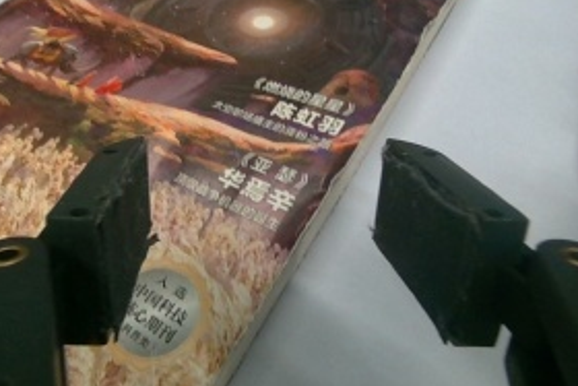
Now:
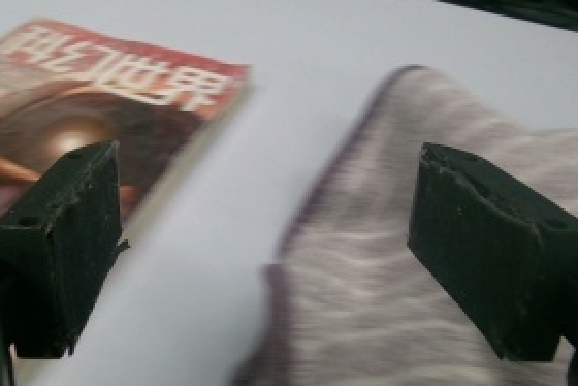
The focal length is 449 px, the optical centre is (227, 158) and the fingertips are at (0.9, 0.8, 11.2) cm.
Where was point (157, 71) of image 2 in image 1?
out of view
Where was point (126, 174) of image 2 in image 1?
[350, 56]
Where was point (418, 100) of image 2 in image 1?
out of view
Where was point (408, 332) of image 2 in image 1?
out of view
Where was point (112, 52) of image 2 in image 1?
out of view
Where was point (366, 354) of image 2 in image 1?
out of view
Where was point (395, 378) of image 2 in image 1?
out of view
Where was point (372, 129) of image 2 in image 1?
out of view
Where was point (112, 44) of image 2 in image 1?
out of view
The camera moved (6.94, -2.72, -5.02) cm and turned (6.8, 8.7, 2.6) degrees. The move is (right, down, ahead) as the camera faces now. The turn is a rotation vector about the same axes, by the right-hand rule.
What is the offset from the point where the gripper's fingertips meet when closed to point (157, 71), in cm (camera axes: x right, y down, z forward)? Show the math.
Match in image 1: out of view, so can't triangulate
Depth by eye ≈ 29.0 cm
Right of the camera = (x - centre x) * depth / focal length = (157 - 227) * 29.0 / 449 = -4.5 cm
Down from the camera = (y - centre y) * depth / focal length = (71 - 158) * 29.0 / 449 = -5.6 cm
From the fingertips = (right, down, depth) - fingertips = (-4.5, -5.6, 29.0) - (0.9, 0.8, 11.2) = (-5.4, -6.4, 17.8) cm
Is that point where the fingertips would close? no
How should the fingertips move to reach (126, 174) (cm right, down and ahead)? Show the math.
Match in image 1: (350, 56)
Lens distortion: small
Corrected for the turn = (350, 56) rotated by (-6.8, -8.7, -2.6) degrees = (274, 109)
Parallax in x = 274 - 126 = 148 px
Pixels from centre = 274 - 227 = 47 px
Depth = (focal length * move right - pixels from centre * move ahead) / parallax = (449 * 6.94 - 47 * (-5.02)) / 148 = (3116.06 - (-235.94)) / 148 = 3352 / 148 = 22.6 cm
Right of the camera = (x - centre x) * depth / focal length = (126 - 227) * 22.6 / 449 = -5.1 cm
Down from the camera = (y - centre y) * depth / focal length = (174 - 158) * 22.6 / 449 = 0.8 cm
From the fingertips = (right, down, depth) - fingertips = (-5.1, 0.8, 22.6) - (0.9, 0.8, 11.2) = (-6.0, 0.0, 11.4) cm
Is that point where the fingertips would close? no
